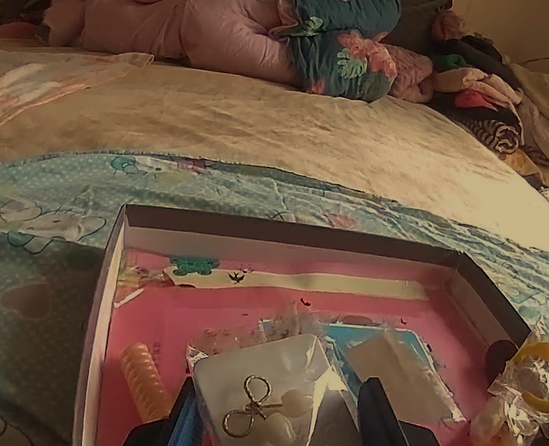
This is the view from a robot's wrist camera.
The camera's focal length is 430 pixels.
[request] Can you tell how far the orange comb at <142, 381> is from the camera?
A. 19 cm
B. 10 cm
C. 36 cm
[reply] A.
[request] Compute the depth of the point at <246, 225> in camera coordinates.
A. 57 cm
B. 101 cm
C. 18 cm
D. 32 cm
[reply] D.
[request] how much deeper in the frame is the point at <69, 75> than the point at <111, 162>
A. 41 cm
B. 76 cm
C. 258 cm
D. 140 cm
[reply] A.
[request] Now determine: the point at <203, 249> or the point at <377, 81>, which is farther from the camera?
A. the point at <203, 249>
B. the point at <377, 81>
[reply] B.
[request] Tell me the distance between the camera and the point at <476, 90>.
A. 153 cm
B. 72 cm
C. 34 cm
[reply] A.
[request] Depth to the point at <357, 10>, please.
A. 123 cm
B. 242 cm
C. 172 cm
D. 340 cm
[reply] A.
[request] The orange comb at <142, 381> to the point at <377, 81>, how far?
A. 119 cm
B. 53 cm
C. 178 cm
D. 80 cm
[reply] A.
